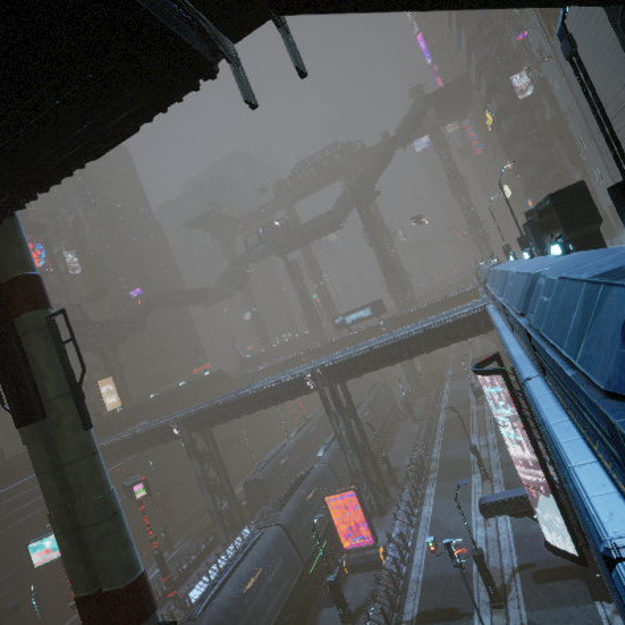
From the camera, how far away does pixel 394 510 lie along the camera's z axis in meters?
31.9

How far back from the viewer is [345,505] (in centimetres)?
3248

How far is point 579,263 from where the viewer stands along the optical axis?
688 cm

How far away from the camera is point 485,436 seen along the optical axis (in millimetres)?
37992

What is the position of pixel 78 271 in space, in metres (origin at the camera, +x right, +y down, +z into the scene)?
(-37.23, -6.63, 67.93)

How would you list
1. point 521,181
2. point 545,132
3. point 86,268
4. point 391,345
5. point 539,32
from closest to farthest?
point 391,345 → point 539,32 → point 545,132 → point 521,181 → point 86,268

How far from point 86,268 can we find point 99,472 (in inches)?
2505

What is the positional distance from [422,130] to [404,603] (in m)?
74.8

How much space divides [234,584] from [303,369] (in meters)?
14.1

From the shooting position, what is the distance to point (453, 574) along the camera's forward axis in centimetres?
2278

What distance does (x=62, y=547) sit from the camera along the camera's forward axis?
12449mm

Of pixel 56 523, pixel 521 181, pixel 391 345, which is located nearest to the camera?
pixel 56 523

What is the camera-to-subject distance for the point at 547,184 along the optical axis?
4506cm

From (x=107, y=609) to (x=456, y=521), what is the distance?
71.6 feet

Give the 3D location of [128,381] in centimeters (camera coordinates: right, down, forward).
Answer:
(-2846, 1055, 6680)

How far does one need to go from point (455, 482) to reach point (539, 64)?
114 feet

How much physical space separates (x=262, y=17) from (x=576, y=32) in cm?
2633

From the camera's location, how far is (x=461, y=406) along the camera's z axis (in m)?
48.9

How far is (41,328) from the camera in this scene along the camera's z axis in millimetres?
12132

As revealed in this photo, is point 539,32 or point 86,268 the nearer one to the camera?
point 539,32

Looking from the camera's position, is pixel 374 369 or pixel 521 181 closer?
pixel 374 369

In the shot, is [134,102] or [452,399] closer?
[134,102]

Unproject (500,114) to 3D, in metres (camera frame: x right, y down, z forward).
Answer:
(22.22, -23.50, 48.57)
